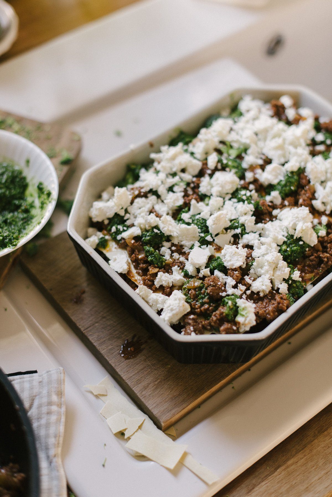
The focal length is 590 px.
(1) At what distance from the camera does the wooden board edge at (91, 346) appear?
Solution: 0.532 meters.
